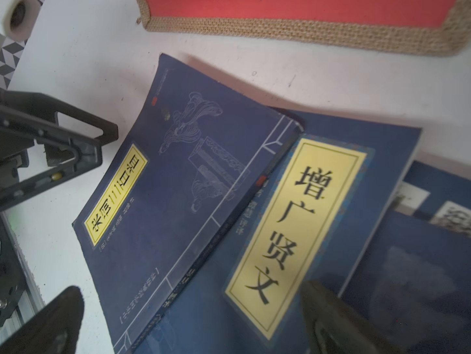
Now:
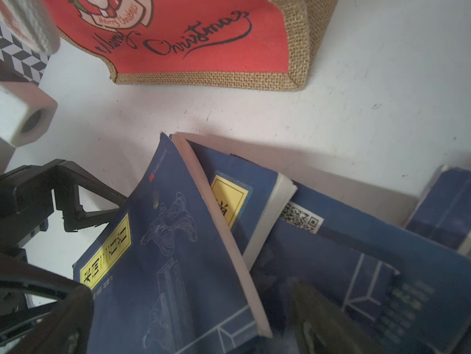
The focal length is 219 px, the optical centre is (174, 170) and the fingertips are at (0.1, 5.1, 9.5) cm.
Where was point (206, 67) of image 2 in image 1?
[297, 13]
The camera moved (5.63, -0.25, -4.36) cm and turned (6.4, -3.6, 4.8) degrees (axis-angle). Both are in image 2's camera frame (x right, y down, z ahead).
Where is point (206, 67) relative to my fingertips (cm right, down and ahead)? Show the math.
In image 1: (297, 13)
Lens distortion: small
Corrected for the turn = (297, 13) rotated by (-6.4, 3.6, -4.8) degrees = (294, 33)
Parallax in x = 294 - 206 = 88 px
Pixels from centre = 294 - 174 = 120 px
Depth = (focal length * move right - pixels from centre * move ahead) / parallax = (219 * 5.63 - 120 * (-4.36)) / 88 = (1232.97 - (-523.2)) / 88 = 1756.17 / 88 = 20.0 cm
Right of the camera: about 3.0 cm
Down from the camera: about -8.8 cm
From the fingertips = (right, down, depth) - fingertips = (3.0, -8.8, 20.0) - (0.1, 5.1, 9.5) = (2.9, -13.9, 10.5) cm
Between the fingers? no
